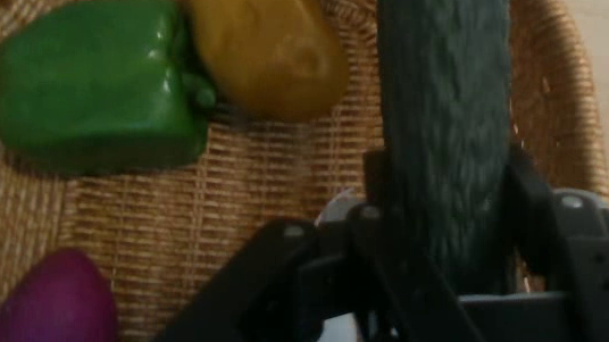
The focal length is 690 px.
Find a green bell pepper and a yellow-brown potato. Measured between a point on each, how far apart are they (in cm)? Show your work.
Green bell pepper: pixel (100, 86), depth ≈ 26.6 cm
Yellow-brown potato: pixel (264, 28), depth ≈ 27.6 cm
Gap in the image plane ≈ 6.6 cm
Depth gap = 27.6 − 26.6 = 1.0 cm
Distance = √(gap in the image plane² + depth gap²) = √(6.6² + 1.0²) = 6.7 cm
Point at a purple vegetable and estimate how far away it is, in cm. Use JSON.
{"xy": [55, 302], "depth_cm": 25.6}
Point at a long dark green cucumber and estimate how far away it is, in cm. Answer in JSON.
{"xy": [443, 17], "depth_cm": 14.5}
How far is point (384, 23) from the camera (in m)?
0.154
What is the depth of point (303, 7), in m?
0.281
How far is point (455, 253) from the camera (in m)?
0.153
